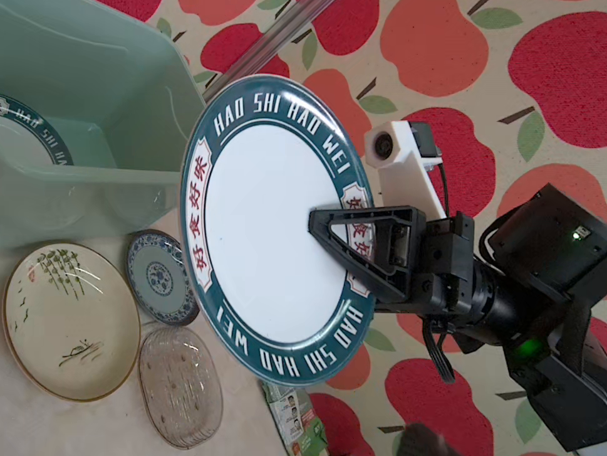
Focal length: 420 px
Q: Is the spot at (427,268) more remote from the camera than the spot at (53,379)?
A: no
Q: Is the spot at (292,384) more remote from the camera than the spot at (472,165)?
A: no
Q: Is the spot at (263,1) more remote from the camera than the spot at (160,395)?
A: yes
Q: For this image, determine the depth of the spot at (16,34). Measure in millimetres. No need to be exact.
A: In this image, the depth of the spot at (16,34) is roughly 426 millimetres.
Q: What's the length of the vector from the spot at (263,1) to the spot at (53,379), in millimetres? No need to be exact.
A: The distance from the spot at (263,1) to the spot at (53,379) is 691 millimetres.
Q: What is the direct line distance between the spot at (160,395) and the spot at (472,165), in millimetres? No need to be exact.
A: In the real scene, the spot at (160,395) and the spot at (472,165) are separated by 582 millimetres, point to point.
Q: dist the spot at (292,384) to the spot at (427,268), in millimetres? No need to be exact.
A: Between the spot at (292,384) and the spot at (427,268), the distance is 127 millimetres.
